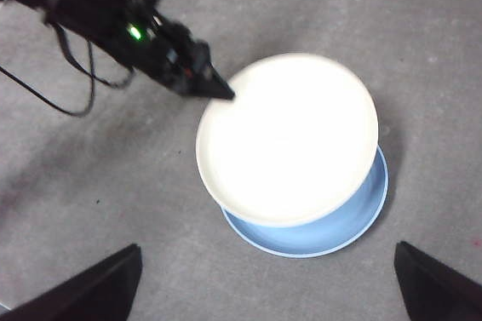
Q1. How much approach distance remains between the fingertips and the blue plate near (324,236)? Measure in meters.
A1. ~0.266 m

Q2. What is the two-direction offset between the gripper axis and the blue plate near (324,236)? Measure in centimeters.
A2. 6.3 cm to the right, then 15.9 cm down

